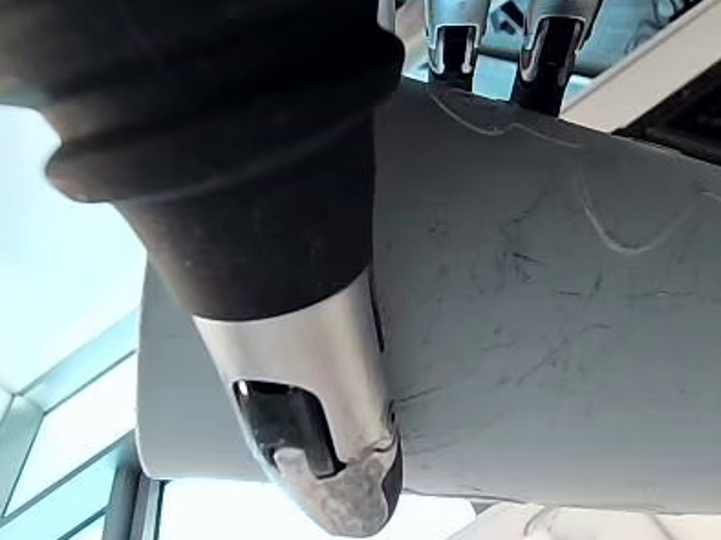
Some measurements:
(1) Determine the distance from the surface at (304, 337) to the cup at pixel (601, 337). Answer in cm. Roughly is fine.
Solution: approx. 5 cm
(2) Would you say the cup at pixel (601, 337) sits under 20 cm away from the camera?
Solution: yep
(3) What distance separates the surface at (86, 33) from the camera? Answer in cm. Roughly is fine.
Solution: approx. 5 cm
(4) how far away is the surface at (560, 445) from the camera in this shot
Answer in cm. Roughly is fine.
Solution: approx. 10 cm
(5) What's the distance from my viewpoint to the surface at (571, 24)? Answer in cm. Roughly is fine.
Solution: approx. 15 cm
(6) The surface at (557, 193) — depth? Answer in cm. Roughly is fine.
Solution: approx. 10 cm
